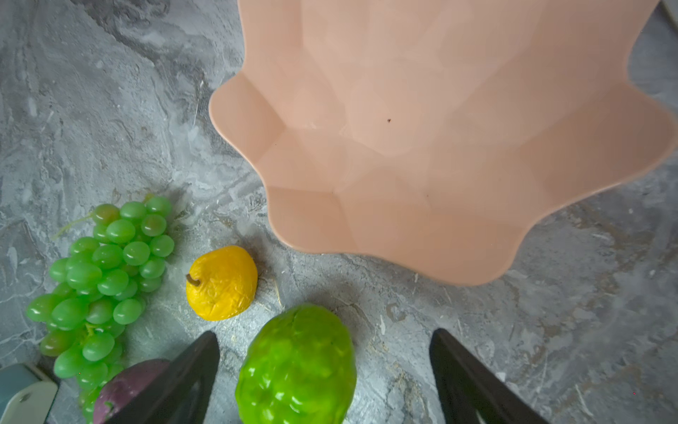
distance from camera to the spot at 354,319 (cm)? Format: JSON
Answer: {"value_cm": 18.4}
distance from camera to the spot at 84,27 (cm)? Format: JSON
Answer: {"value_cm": 31.2}
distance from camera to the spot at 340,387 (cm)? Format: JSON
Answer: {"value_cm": 13.1}
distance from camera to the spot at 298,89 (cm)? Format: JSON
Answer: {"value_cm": 18.5}
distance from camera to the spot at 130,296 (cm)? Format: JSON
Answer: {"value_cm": 20.3}
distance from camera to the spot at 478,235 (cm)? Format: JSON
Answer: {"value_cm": 12.8}
